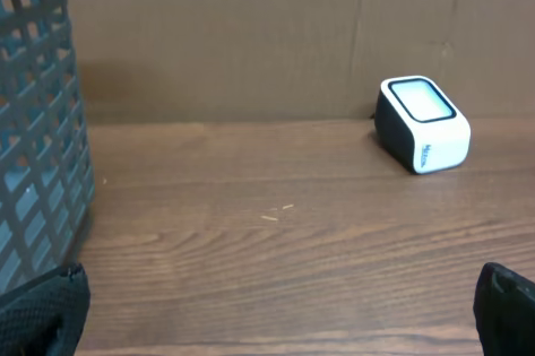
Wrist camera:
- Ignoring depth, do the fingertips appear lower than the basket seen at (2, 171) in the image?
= yes
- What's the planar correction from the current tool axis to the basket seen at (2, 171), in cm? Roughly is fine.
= 16 to the left, 3 down
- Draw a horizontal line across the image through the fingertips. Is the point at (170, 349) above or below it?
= below
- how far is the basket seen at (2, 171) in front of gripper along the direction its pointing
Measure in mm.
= 113
